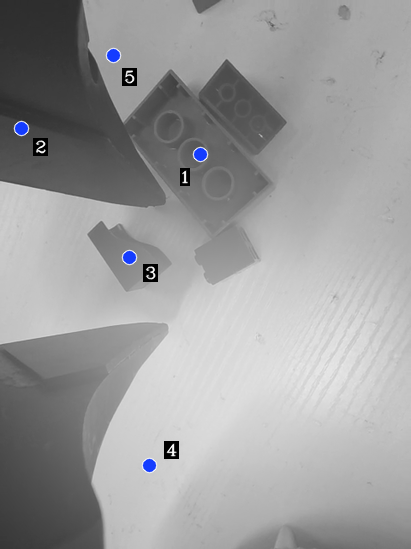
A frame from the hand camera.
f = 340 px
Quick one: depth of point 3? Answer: About 143 mm.
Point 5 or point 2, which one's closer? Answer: Point 2.
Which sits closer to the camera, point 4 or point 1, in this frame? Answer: Point 1.
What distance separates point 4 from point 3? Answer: About 103 mm.
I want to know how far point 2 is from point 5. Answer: About 110 mm.
